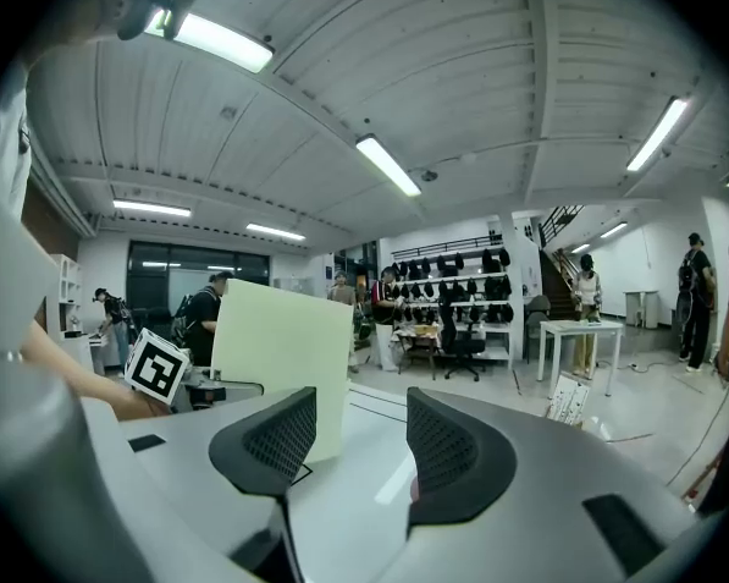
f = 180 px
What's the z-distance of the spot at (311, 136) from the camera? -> 1.63 meters, roughly.
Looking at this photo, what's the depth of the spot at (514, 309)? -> Looks like 2.50 meters.
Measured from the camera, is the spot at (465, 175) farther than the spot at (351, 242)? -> no
